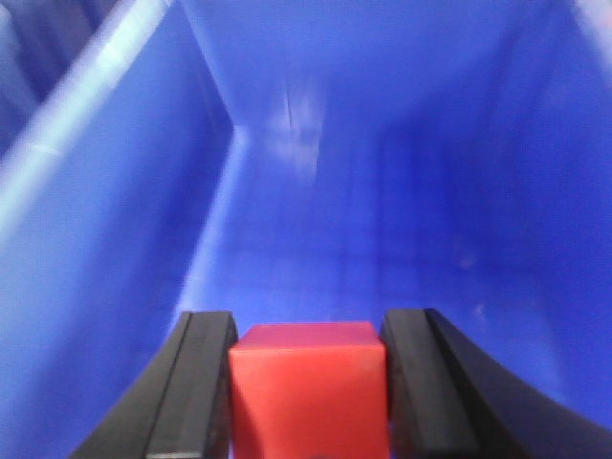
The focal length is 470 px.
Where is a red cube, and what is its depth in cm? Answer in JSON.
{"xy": [309, 386], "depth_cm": 9.4}
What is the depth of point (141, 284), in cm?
36.4
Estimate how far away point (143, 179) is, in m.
0.364
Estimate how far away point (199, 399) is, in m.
0.080
